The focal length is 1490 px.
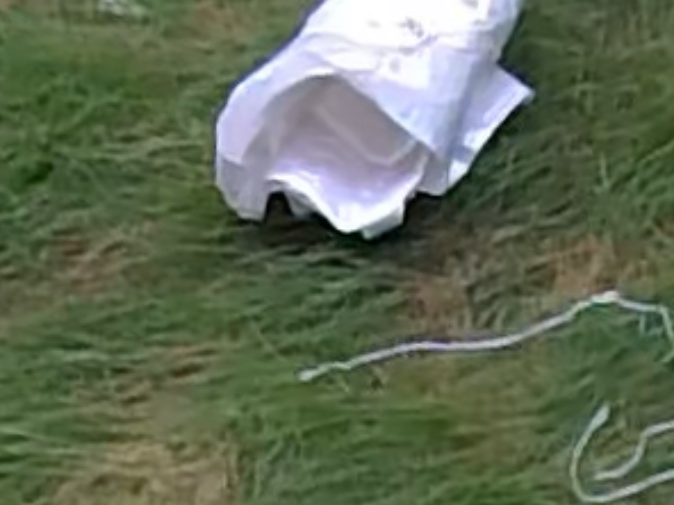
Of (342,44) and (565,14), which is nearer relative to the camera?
(342,44)

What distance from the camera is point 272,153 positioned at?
971 mm

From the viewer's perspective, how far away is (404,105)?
2.992 ft

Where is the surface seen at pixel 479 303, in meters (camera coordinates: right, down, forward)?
(0.092, 0.033, 0.966)

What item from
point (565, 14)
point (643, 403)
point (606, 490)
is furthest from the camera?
point (565, 14)

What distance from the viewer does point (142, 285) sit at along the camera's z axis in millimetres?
976

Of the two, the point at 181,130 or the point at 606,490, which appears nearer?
the point at 606,490

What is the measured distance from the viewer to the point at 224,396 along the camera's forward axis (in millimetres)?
904

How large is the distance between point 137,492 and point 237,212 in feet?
0.787

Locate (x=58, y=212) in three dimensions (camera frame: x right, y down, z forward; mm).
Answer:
(-188, -27, 1014)

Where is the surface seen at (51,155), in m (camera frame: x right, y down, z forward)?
(-0.198, -0.067, 1.043)

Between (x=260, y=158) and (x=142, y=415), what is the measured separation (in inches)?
7.22

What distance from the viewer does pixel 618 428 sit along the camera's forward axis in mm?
876

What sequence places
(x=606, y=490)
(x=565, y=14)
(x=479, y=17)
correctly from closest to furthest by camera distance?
(x=606, y=490) < (x=479, y=17) < (x=565, y=14)

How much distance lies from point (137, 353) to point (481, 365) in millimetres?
213

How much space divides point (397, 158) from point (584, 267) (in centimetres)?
14.2

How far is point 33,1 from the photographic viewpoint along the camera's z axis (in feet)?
4.004

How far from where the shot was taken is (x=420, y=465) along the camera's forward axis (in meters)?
0.832

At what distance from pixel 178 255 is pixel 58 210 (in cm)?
9.3

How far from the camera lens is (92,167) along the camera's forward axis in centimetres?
103.6

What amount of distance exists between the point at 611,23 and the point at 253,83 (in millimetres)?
342

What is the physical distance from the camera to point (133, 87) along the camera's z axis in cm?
107.7

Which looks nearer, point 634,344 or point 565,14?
point 634,344
